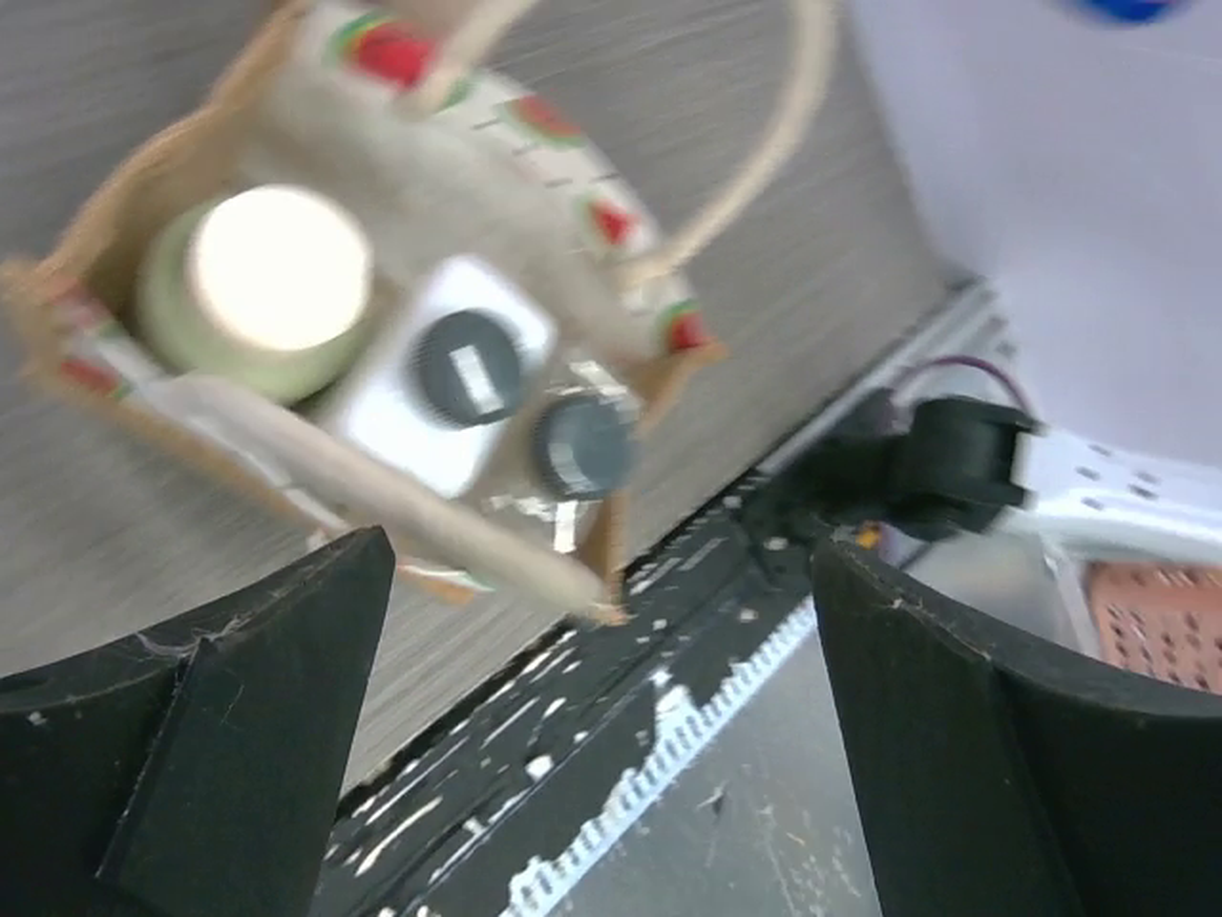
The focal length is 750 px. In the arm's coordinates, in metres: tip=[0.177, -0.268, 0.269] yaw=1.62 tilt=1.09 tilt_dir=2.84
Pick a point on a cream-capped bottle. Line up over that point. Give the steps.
Cream-capped bottle: at (277, 268)
Where the gripper would land: (308, 538)
Error right in the image ≈ -0.046 m
Error up in the image ≈ 0.078 m
Image right, in the arm's axes = (cos(yaw), sin(yaw)) = (cos(1.62), sin(1.62)) = (-0.049, 0.999)
Image up, in the arm's axes = (-sin(yaw), cos(yaw)) = (-0.999, -0.049)
Move = error right * image right + error up * image up = -0.046 * (-0.049, 0.999) + 0.078 * (-0.999, -0.049) = (-0.076, -0.050) m
Goal = tip + move = (0.177, -0.268) + (-0.076, -0.050) = (0.101, -0.318) m
Distance to move = sqrt((-0.076)^2 + (-0.050)^2) = 0.091 m
Lined up before the move (within 0.02 m)? 0.091 >= 0.02, so no
